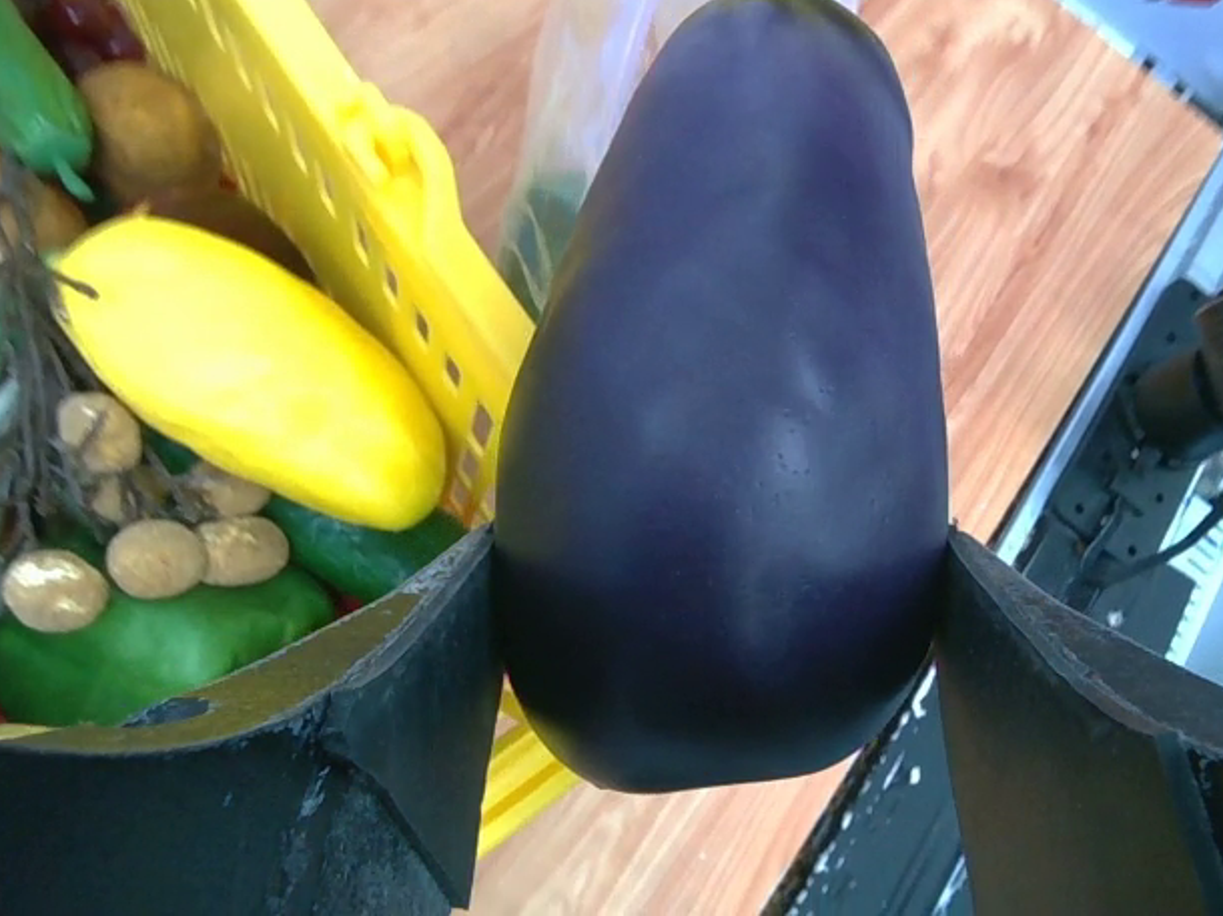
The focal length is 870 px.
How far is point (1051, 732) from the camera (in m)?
0.09
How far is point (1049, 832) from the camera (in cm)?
8.7
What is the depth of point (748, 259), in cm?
12.0
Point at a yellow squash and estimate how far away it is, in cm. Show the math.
Position in the image: (233, 355)
Edges: (202, 455), (304, 283)
Span in pixels = sqrt((304 - 202)^2 + (455 - 283)^2) = 200 px
Real span: about 5.7 cm
Distance from the camera = focal length * real span / span in pixels = 870 * 5.7 / 200 = 24.8 cm
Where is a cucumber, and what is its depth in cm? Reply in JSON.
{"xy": [15, 85], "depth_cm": 29.2}
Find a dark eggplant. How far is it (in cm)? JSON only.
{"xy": [722, 494], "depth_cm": 11.2}
